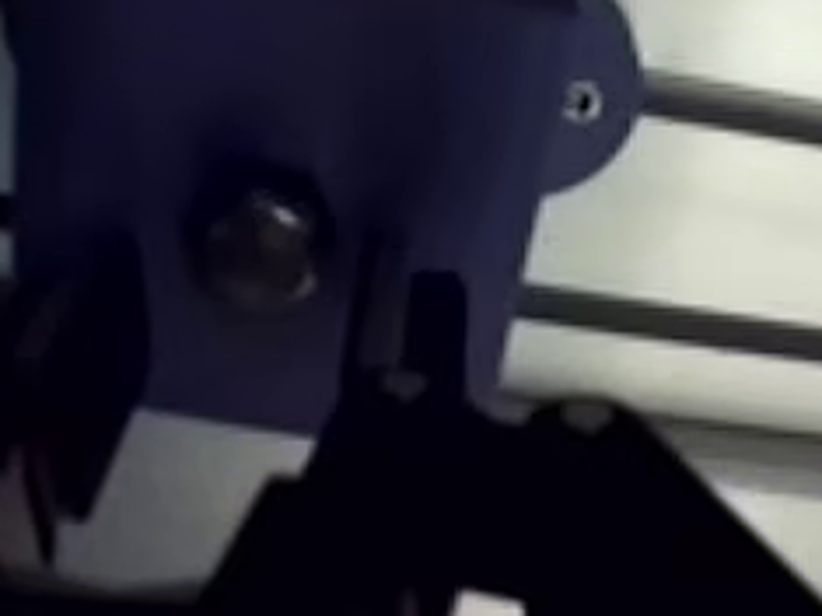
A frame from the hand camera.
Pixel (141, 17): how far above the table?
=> Roughly 7.1 centimeters
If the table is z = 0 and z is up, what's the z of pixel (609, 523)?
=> Roughly 14.4 centimeters
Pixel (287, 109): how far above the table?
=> Roughly 7.1 centimeters
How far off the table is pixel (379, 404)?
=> Roughly 12.5 centimeters
